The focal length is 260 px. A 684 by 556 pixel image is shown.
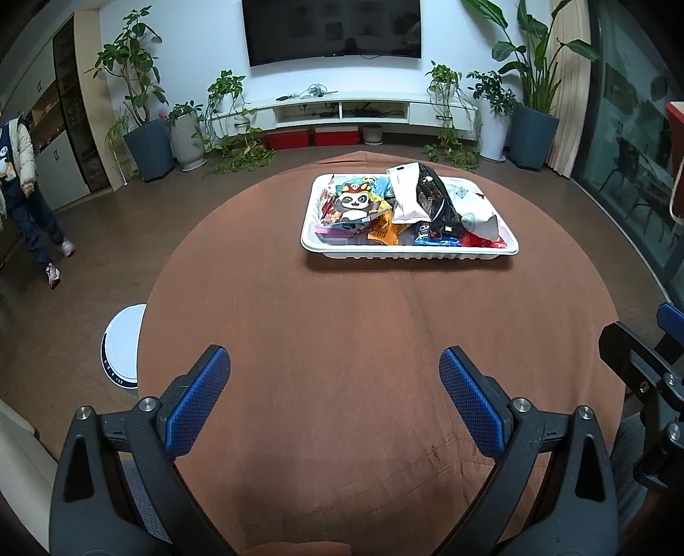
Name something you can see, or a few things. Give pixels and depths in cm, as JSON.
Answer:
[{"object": "white tray", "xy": [411, 252], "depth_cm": 32.0}]

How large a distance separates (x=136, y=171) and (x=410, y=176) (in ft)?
9.94

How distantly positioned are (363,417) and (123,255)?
1744 mm

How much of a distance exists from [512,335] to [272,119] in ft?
6.86

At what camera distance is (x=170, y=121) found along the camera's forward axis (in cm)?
160.1

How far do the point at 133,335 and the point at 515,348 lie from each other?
77.7cm

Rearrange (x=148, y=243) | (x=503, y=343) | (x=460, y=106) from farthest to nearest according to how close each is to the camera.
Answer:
(x=460, y=106) → (x=148, y=243) → (x=503, y=343)

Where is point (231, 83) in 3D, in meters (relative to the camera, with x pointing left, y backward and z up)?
(0.842, -1.599, 1.557)

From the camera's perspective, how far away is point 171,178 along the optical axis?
6.426 ft

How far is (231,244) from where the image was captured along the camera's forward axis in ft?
1.32

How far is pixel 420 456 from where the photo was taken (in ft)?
0.60

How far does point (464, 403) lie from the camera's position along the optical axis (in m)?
0.08

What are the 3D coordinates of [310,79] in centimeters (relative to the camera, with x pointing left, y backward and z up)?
(19.6, -173.5, 161.6)

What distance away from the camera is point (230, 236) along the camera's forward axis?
0.42 metres

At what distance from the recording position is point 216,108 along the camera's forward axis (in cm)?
172.8

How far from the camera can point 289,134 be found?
1.92 meters

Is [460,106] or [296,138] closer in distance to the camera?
[460,106]

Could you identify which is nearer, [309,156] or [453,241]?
[453,241]
